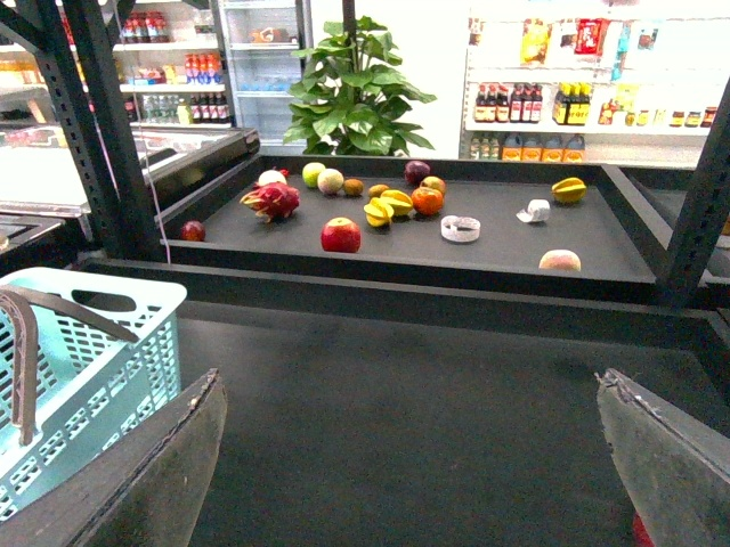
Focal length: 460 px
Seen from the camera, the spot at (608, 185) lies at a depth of 1.345m.
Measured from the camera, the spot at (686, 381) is 0.686m away.
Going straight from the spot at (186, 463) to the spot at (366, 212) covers 1.195m.
